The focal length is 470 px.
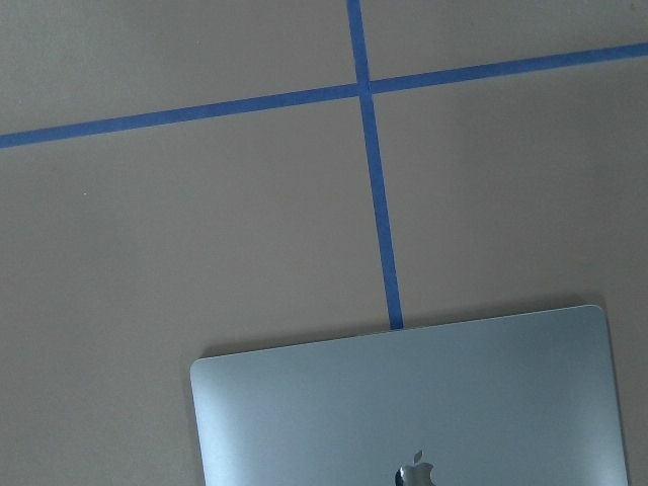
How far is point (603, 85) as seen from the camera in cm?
35.5

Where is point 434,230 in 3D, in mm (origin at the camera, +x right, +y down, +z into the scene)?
(84, -11, 358)

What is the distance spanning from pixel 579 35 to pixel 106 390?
1.487 ft

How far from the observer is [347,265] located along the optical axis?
35.9cm

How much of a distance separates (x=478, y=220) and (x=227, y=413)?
0.780 feet

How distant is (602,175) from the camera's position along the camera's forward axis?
35.5 centimetres

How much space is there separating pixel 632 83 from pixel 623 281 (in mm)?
151

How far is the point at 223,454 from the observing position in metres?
0.35

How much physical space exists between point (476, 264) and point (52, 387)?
34.0 centimetres

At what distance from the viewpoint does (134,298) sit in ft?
1.19

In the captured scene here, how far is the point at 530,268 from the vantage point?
355mm

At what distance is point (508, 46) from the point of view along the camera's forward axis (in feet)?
1.17

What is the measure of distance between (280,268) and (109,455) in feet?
0.64

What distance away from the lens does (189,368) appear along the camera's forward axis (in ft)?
1.18

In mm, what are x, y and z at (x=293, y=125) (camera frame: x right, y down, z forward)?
(-24, -92, 362)

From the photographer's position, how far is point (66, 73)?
1.209 feet

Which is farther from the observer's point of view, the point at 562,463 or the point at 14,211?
the point at 14,211

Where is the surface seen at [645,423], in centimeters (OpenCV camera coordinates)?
(24.2, 13.5, 35.1)

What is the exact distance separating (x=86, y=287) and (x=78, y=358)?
0.184ft
